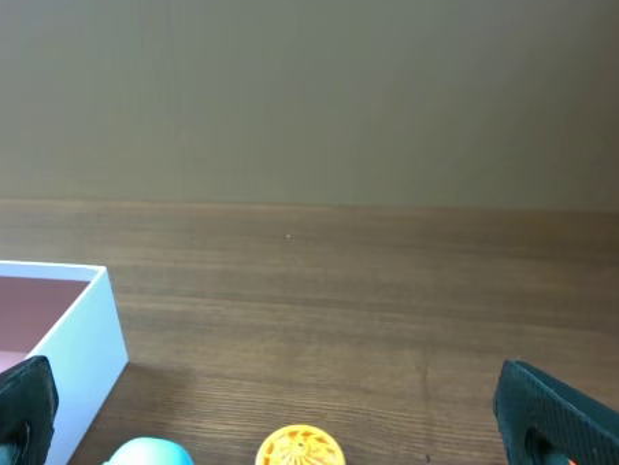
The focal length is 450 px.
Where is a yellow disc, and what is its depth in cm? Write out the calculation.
Pixel: (300, 445)
Endpoints: (262, 445), (337, 445)
Span in pixels = 337 - 262 = 75 px
Actual span ~ 4.5 cm
Depth = focal length * actual span / span in pixels = 450 * 4.5 / 75 = 27.0 cm
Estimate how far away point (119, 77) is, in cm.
58.9
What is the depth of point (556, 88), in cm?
53.0
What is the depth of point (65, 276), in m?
0.330
